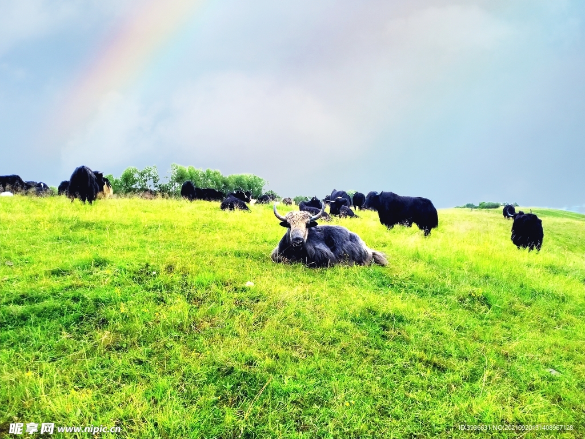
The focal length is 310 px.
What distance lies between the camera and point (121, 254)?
21.3 feet

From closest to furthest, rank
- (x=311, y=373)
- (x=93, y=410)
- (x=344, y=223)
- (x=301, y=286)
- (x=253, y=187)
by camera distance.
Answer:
(x=93, y=410) → (x=311, y=373) → (x=301, y=286) → (x=344, y=223) → (x=253, y=187)

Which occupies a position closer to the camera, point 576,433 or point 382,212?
point 576,433

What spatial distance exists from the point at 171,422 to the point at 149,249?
4.83m

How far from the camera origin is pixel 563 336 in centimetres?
545

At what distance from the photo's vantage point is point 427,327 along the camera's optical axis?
5.07 m

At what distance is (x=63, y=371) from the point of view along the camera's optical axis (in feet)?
11.3

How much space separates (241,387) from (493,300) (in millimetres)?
5583

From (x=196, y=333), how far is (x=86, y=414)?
4.88ft

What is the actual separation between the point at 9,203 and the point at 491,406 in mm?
16442

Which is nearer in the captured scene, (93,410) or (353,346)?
(93,410)

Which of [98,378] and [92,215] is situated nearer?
[98,378]

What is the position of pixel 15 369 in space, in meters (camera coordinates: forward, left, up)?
(3.36, 3.05, -1.65)

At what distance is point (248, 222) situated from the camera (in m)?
12.2

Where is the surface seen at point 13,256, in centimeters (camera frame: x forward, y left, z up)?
(611, 557, -74)

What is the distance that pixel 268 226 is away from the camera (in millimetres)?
11695

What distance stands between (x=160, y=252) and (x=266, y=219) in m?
6.97

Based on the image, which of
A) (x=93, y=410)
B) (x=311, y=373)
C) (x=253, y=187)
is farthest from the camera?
(x=253, y=187)

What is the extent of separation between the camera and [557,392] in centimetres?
399

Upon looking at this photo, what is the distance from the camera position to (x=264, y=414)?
3.21 metres

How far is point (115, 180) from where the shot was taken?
4784 centimetres

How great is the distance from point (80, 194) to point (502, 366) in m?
16.1

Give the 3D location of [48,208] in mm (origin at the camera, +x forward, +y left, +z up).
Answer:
(11258, 9011, 411)
